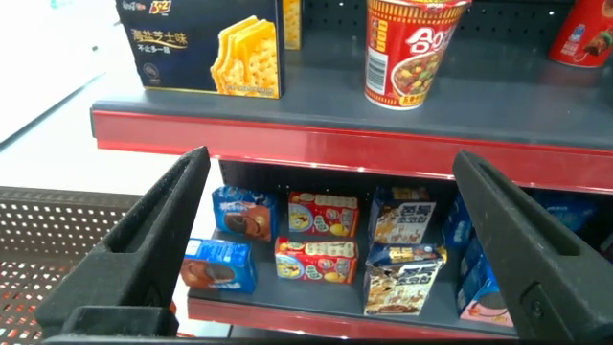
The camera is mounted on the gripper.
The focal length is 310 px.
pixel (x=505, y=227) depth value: 93 millimeters
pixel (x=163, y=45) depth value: 260 millimeters
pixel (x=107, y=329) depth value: 60 millimeters
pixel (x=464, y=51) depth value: 405 millimeters
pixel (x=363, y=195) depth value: 618 millimeters
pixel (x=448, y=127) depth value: 248 millimeters
